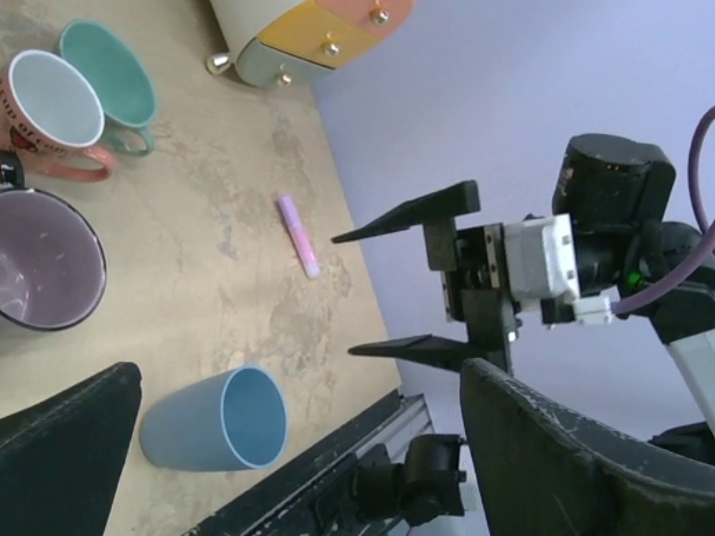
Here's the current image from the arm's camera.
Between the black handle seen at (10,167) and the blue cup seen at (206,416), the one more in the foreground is the black handle.
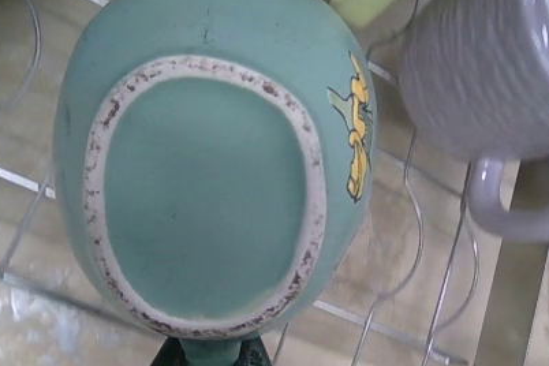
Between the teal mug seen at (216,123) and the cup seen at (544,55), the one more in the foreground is the teal mug.
